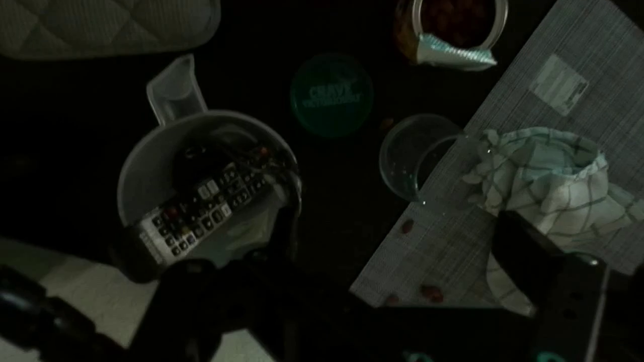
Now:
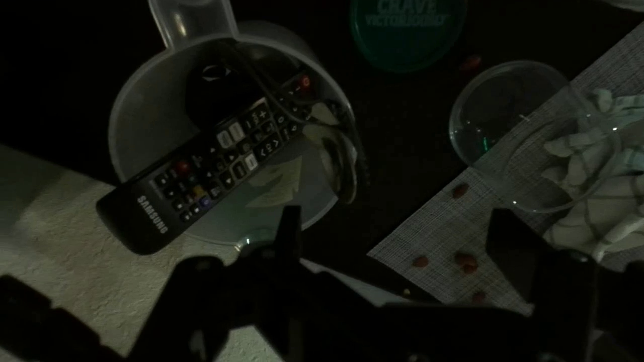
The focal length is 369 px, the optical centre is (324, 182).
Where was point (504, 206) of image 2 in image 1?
[448, 235]
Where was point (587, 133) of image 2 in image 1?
[488, 161]
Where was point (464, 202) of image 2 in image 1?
[414, 236]
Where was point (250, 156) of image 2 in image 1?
[225, 205]
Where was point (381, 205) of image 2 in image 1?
[345, 250]
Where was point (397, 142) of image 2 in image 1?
[346, 192]
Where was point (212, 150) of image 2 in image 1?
[194, 199]
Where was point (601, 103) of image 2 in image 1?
[490, 139]
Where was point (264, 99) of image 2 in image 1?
[233, 163]
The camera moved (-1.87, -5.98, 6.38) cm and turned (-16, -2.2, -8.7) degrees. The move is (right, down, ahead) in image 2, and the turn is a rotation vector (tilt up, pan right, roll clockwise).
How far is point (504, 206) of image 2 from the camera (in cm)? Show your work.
In image 1: (448, 235)
Lens distortion: small
Without the rotation = (448, 235) rotated by (16, 2.2, 8.7) degrees = (461, 151)
Parallax in y = 151 - 206 = -55 px
Pixels from centre = 151 - 182 = -31 px
Depth = (focal length · move down - pixels from centre · move ahead) / parallax = (369 · (-5.98) - (-31) · 6.38) / (-55) = (-2206.62 - (-197.78)) / (-55) = -2008.84 / (-55) = 36.5 cm
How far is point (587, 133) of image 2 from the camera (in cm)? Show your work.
In image 1: (488, 161)
Lens distortion: small
Without the rotation = (488, 161) rotated by (16, 2.2, 8.7) degrees = (523, 81)
Parallax in x = 523 - 587 = -64 px
Pixels from centre = 523 - 324 = 199 px
Depth = (focal length · move right - pixels from centre · move ahead) / parallax = (369 · (-1.87) - 199 · 6.38) / (-64) = (-690.03 - 1269.62) / (-64) = -1959.65 / (-64) = 30.6 cm
